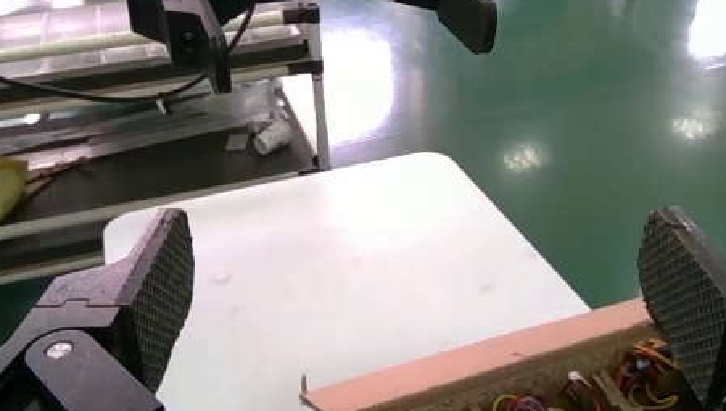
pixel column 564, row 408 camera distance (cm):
48.4
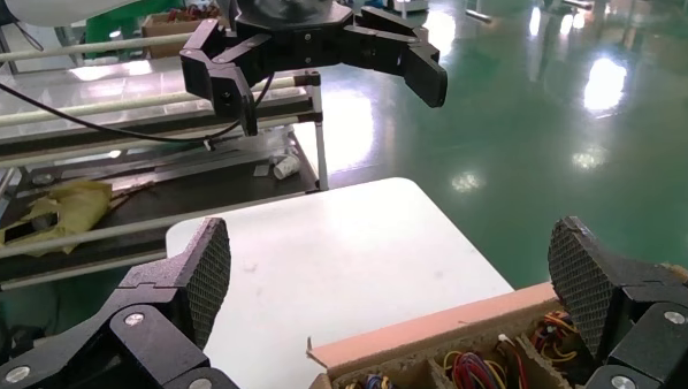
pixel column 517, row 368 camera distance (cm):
46.1
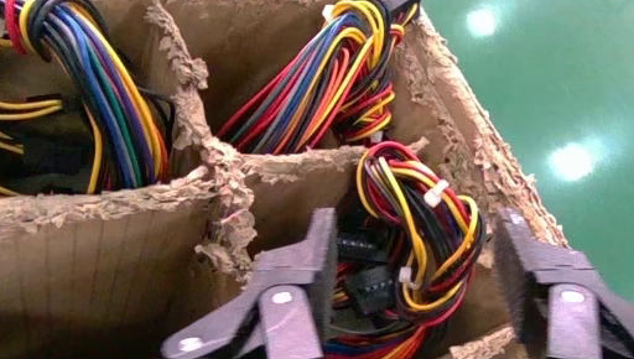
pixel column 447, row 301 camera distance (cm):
18.7
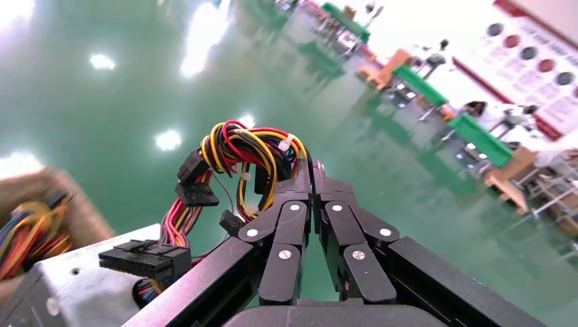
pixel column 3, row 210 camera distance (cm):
26.3
